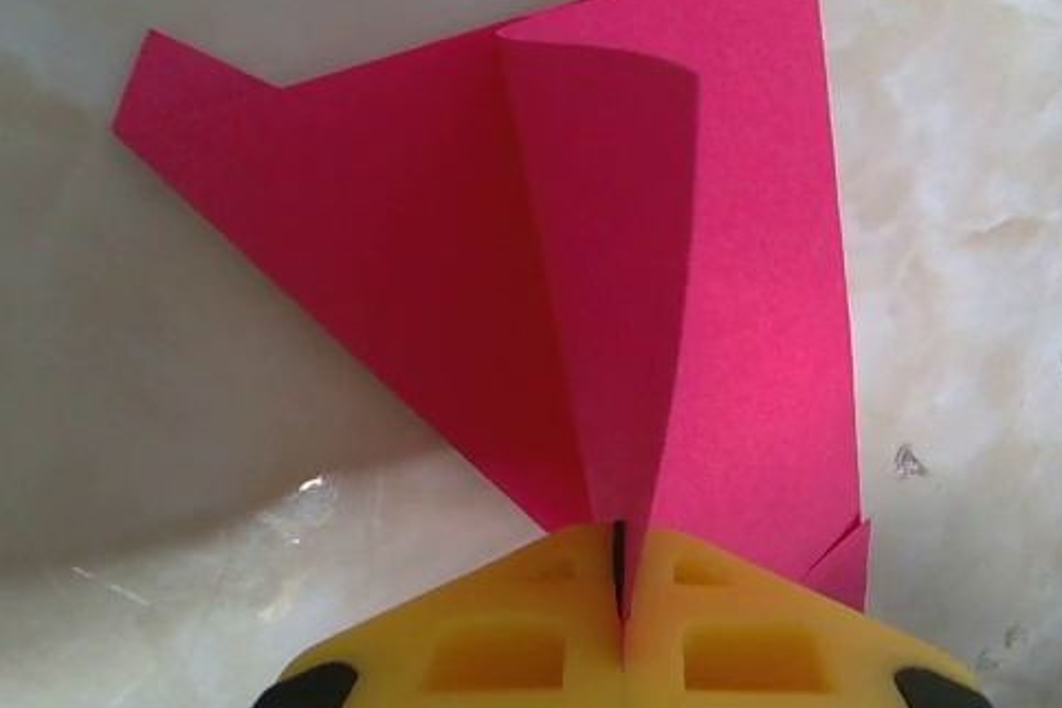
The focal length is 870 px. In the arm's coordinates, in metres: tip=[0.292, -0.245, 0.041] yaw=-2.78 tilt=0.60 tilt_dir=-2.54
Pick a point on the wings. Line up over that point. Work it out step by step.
Wings: pixel (590, 229)
Going straight down, the gripper lands at: (517, 465)
Error right in the picture ≈ 0.012 m
Error up in the picture ≈ 0.031 m
Picture right, in the arm's axes = (cos(yaw), sin(yaw)) = (cos(-2.78), sin(-2.78)) = (-0.935, -0.354)
Picture up, in the arm's axes = (-sin(yaw), cos(yaw)) = (0.354, -0.935)
Move = error right × picture right + error up × picture up = 0.012 × (-0.935, -0.354) + 0.031 × (0.354, -0.935) = (0.000, -0.033) m
Goal = tip + move = (0.292, -0.245) + (0.000, -0.033) = (0.292, -0.278) m
Length of the move = √(0.000² + (-0.033)²) = 0.033 m
Lined up before moving (within 0.02 m)? 0.033 ≥ 0.02, so no
